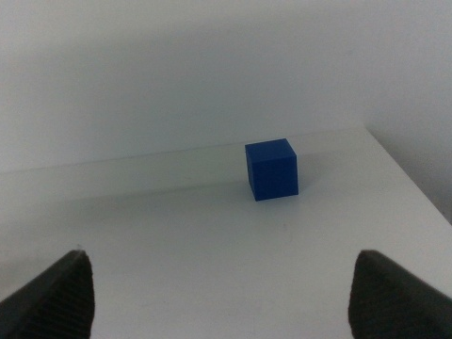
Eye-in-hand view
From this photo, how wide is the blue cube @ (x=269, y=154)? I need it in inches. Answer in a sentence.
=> The real width of the blue cube @ (x=269, y=154) is roughly 2.1 inches.
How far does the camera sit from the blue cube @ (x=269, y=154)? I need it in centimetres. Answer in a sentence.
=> Along the camera's viewing axis, the blue cube @ (x=269, y=154) is 47.2 centimetres out.
